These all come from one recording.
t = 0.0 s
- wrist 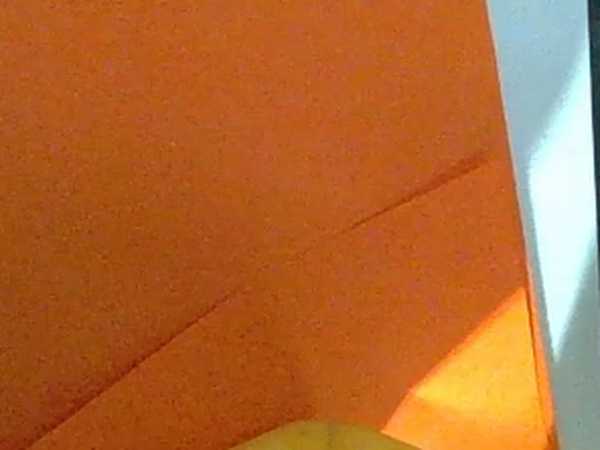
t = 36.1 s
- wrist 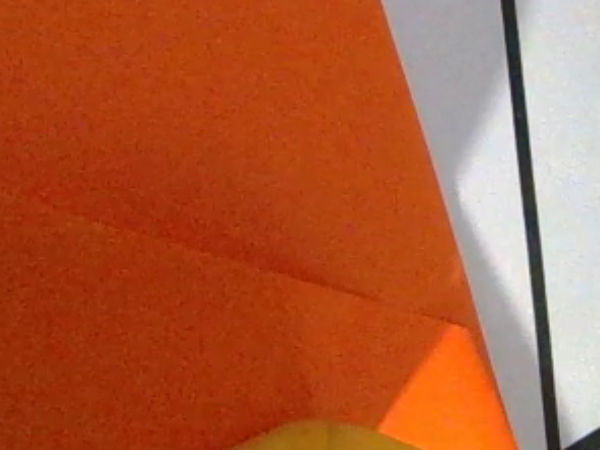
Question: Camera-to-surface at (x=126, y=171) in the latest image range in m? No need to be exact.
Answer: The distance between the lens and the surface at (x=126, y=171) in the latest image is 0.08 m.

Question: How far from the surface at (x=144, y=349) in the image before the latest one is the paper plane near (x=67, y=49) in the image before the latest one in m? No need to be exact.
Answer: The actual distance between the paper plane near (x=67, y=49) in the image before the latest one and the surface at (x=144, y=349) in the image before the latest one is close to 0.03 m.

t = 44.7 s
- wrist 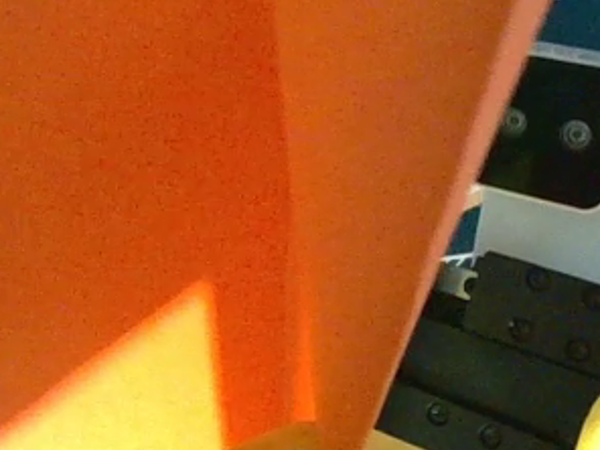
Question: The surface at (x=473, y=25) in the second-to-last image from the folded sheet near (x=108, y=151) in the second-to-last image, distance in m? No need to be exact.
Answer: From the surface at (x=473, y=25) in the second-to-last image to the folded sheet near (x=108, y=151) in the second-to-last image it is 0.07 m.

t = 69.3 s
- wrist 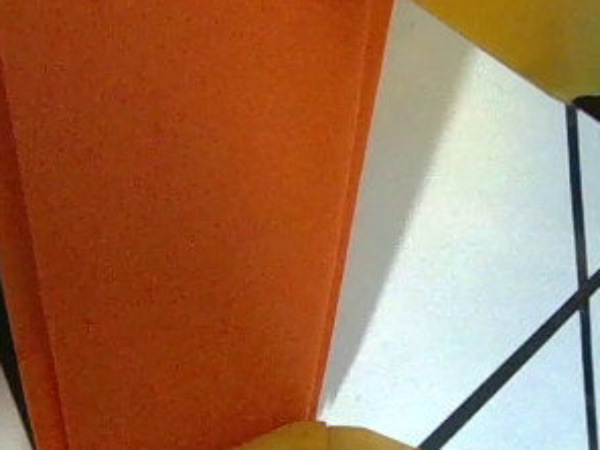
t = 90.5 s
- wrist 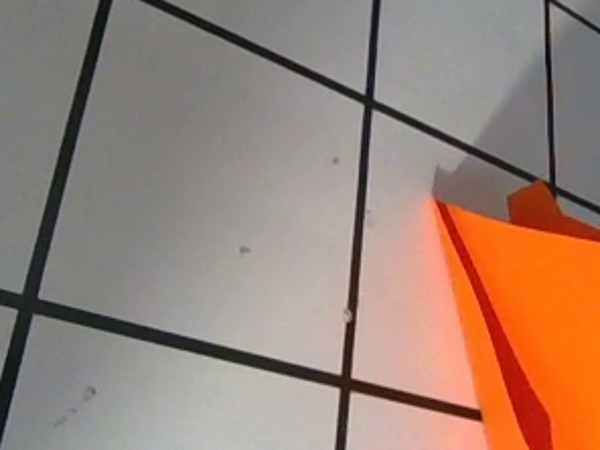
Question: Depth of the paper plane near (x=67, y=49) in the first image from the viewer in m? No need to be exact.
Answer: The distance from the camera to the paper plane near (x=67, y=49) in the first image comes out to 0.07 m.

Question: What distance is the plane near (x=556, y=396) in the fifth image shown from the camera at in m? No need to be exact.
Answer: From where the picture was taken, the plane near (x=556, y=396) in the fifth image shown is about 0.25 m away.

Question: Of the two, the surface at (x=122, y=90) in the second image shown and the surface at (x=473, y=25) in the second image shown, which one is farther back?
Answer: For the surface at (x=122, y=90) in the second image shown versus the surface at (x=473, y=25) in the second image shown, the deeper object is the surface at (x=473, y=25) in the second image shown.

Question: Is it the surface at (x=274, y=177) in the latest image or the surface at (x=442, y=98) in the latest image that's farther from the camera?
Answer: Of the surface at (x=274, y=177) in the latest image and the surface at (x=442, y=98) in the latest image, the more distant from the viewpoint is the surface at (x=442, y=98) in the latest image.

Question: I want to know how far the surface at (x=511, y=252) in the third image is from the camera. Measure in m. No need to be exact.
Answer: From the lens, the surface at (x=511, y=252) in the third image is about 0.23 m away.

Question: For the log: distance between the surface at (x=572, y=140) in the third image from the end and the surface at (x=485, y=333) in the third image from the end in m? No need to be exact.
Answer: The surface at (x=572, y=140) in the third image from the end and the surface at (x=485, y=333) in the third image from the end sit about 0.06 m from each other.

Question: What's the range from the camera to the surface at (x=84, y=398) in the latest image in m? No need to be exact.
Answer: From where the picture was taken, the surface at (x=84, y=398) in the latest image is about 0.20 m away.

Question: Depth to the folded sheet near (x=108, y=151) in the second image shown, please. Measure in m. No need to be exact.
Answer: The z-distance from the camera to the folded sheet near (x=108, y=151) in the second image shown is 0.08 m.

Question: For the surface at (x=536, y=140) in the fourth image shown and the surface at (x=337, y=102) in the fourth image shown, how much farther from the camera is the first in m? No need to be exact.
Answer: Measured from the camera, the surface at (x=536, y=140) in the fourth image shown sits behind the surface at (x=337, y=102) in the fourth image shown by 0.04 m.

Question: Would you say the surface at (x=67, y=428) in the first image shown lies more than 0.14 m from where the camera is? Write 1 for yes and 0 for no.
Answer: 0

